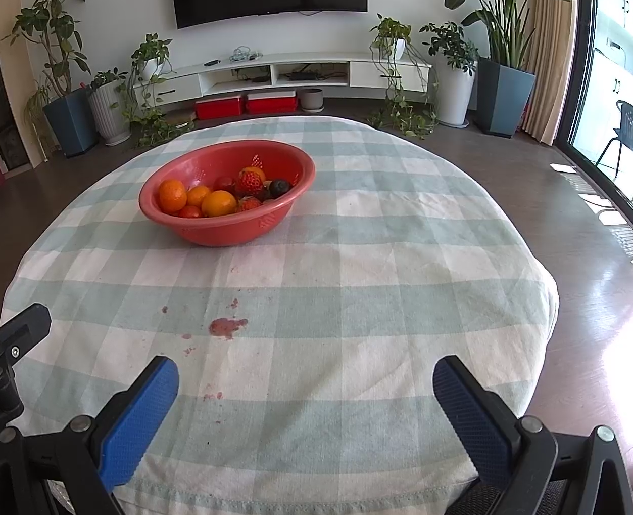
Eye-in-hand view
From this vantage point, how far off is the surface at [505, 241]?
342 mm.

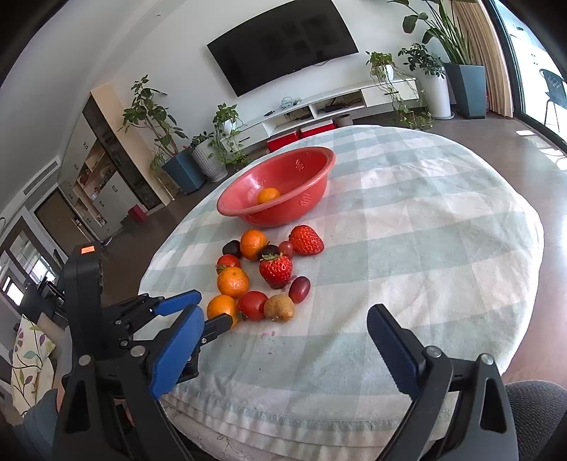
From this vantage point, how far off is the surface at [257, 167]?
417 mm.

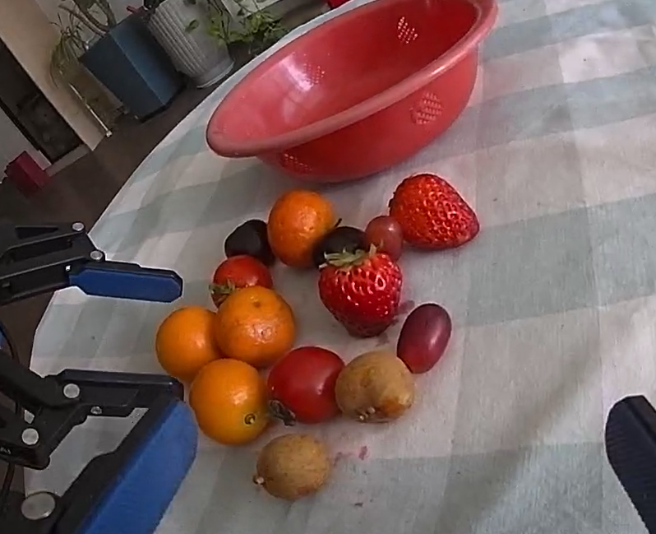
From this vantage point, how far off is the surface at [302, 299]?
267 mm.

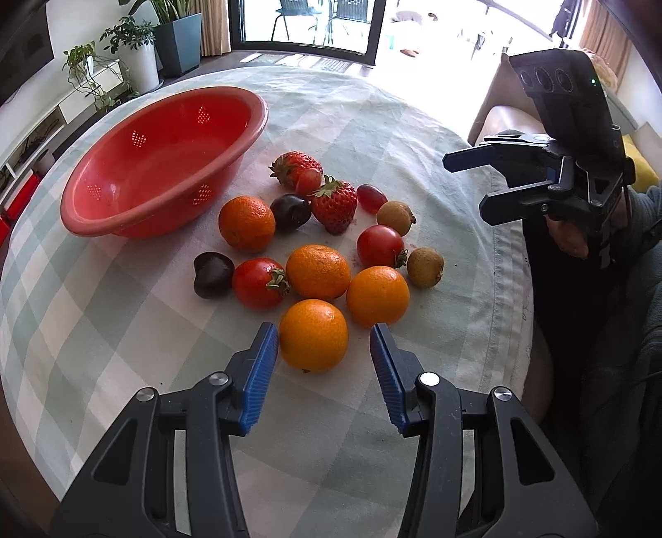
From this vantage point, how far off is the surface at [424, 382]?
73 mm.

